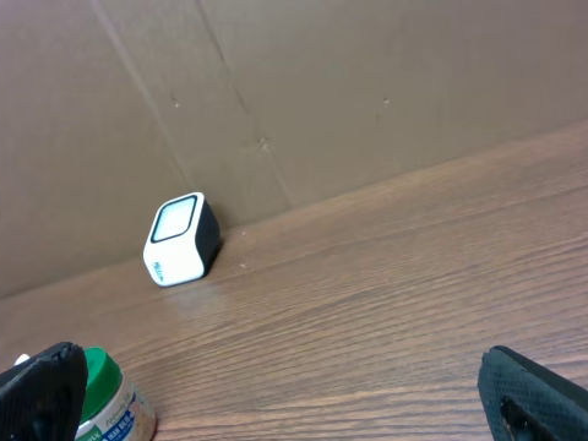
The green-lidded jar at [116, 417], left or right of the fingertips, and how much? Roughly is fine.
Should be 14 centimeters to the left.
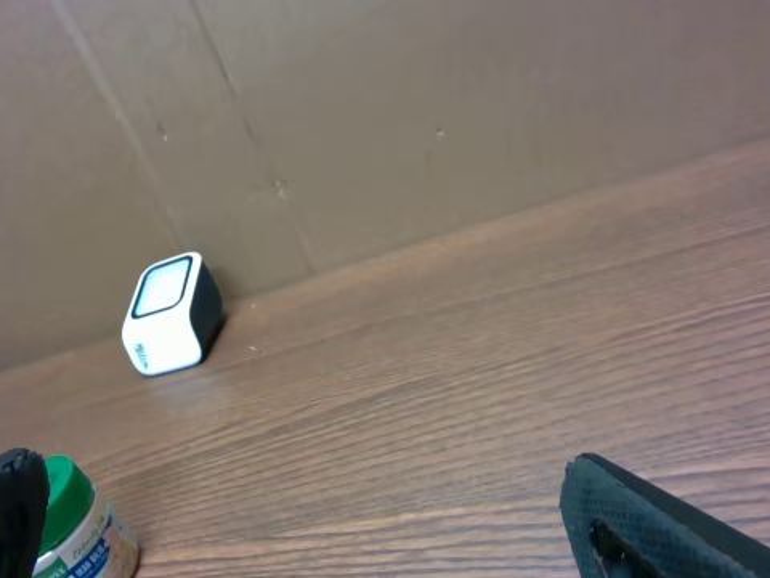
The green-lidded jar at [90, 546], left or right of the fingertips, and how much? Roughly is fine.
Should be 14 centimeters to the left.
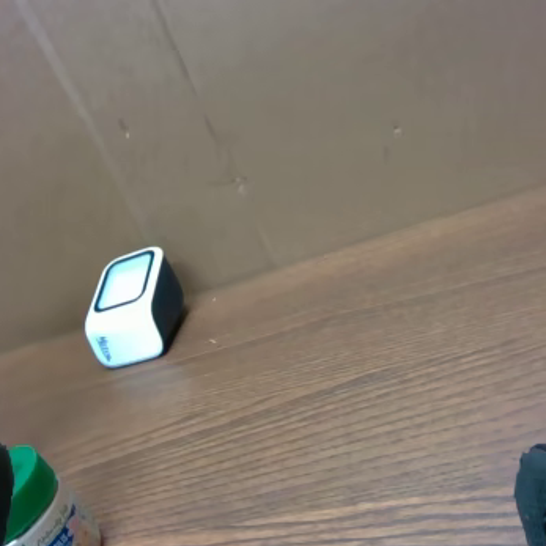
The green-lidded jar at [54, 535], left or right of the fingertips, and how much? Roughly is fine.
Should be 14 centimeters to the left.
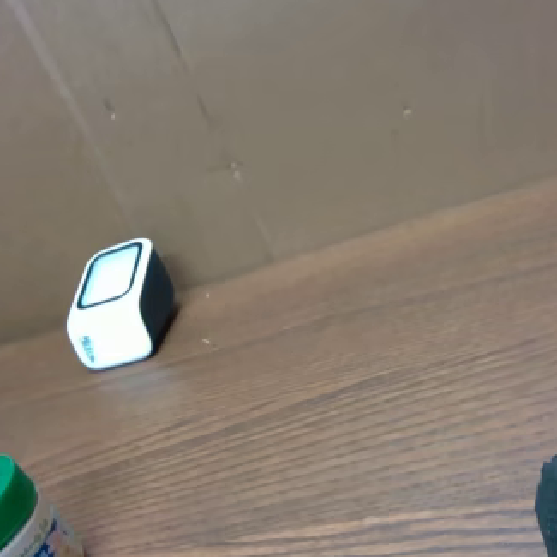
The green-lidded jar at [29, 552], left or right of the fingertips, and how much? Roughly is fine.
Should be 14 centimeters to the left.
